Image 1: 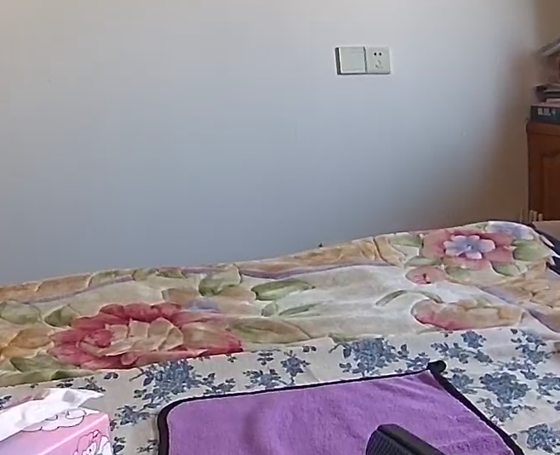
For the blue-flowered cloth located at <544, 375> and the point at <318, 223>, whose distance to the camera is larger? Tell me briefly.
The point at <318, 223>, it's more distant.
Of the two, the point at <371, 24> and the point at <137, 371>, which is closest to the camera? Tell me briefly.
Closer: the point at <137, 371>
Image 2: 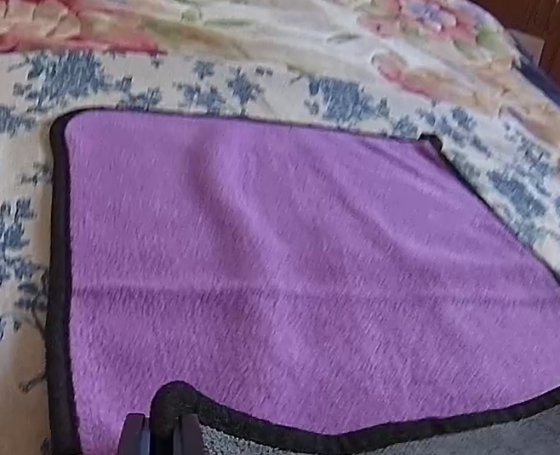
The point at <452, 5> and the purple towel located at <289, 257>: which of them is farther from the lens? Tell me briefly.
It's the point at <452, 5>.
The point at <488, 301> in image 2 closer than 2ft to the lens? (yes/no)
Yes
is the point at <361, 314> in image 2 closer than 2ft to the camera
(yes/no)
Yes
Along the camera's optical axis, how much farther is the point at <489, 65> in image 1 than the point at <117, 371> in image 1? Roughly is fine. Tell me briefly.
Just about 4ft.
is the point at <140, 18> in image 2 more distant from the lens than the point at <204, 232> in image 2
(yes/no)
Yes
